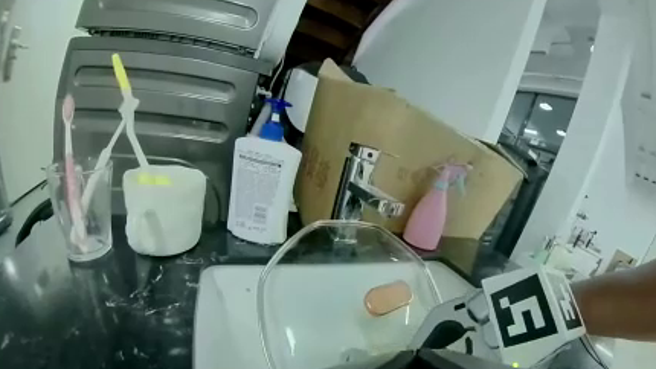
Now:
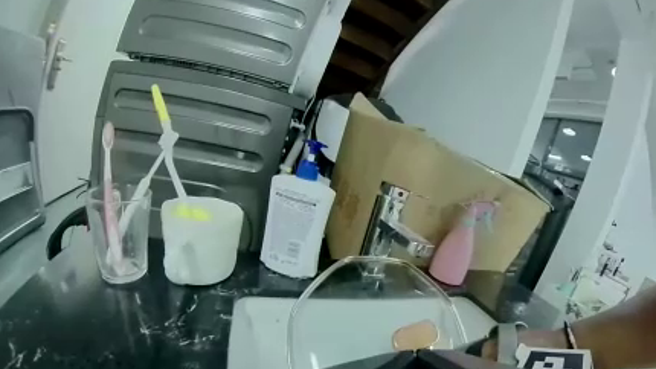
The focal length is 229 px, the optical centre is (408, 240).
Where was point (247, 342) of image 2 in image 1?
[217, 312]
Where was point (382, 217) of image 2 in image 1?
[351, 179]
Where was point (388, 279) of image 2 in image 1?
[361, 246]
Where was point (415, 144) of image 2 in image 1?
[385, 105]
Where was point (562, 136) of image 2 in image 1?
[538, 111]
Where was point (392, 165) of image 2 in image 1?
[362, 127]
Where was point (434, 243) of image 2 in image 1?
[406, 206]
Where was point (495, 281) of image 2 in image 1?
[469, 247]
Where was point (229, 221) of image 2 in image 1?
[191, 186]
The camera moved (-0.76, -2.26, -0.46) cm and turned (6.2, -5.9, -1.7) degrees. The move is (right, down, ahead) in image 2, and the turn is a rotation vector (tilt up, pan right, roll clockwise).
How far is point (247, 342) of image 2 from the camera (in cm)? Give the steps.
In image 1: (217, 312)
Lens distortion: too large to triangulate
Estimated depth ≈ 24.2 cm
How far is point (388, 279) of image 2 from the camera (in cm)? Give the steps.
In image 1: (361, 246)
Lens distortion: small
With the camera's turn undone = (361, 246) rotated by (-6.2, 5.9, 1.7) degrees = (384, 270)
Shift in y = 270 - 279 = -9 px, too small to triangulate
Estimated depth ≈ 43.8 cm
